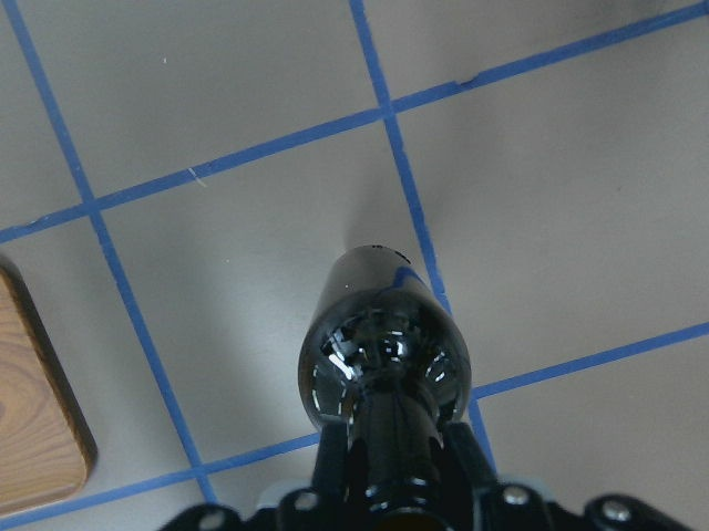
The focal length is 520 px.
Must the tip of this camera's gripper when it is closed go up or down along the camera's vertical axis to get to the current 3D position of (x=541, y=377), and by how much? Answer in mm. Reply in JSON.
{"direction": "down", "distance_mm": 35}

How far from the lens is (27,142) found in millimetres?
395

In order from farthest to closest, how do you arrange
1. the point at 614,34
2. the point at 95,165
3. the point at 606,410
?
the point at 606,410
the point at 95,165
the point at 614,34

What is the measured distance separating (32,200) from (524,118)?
1.261 feet

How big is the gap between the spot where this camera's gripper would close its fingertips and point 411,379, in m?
0.03

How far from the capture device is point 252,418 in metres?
0.43

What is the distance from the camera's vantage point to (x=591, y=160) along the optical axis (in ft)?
1.27

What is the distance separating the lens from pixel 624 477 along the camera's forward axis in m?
0.44

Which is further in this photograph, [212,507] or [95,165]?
[95,165]

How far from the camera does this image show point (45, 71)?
38.4cm

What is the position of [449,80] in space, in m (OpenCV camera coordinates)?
(0.068, -0.137, 0.380)

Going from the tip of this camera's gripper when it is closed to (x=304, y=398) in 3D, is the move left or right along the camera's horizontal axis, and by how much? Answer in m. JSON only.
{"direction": "left", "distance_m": 0.033}

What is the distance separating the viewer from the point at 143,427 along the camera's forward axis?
0.44 meters

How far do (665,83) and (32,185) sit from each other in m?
0.49

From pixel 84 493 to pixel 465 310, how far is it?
1.209 ft

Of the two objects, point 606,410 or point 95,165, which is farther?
point 606,410

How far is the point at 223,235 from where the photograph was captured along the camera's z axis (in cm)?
40.6

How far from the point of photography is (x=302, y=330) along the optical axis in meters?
0.42

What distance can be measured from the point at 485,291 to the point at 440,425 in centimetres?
22.9

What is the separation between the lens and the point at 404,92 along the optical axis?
0.38 metres

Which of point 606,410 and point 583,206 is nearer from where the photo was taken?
point 583,206

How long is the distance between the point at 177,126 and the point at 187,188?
0.153ft

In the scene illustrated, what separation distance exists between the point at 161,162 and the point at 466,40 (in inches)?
9.68

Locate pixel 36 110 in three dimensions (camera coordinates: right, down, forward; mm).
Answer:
(-244, -118, 390)

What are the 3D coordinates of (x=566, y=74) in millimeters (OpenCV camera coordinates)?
(154, -140, 377)

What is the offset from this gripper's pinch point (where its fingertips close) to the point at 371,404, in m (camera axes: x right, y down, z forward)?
(-0.007, -0.012, 0.009)

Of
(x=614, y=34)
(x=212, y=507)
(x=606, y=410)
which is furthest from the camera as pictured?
(x=606, y=410)
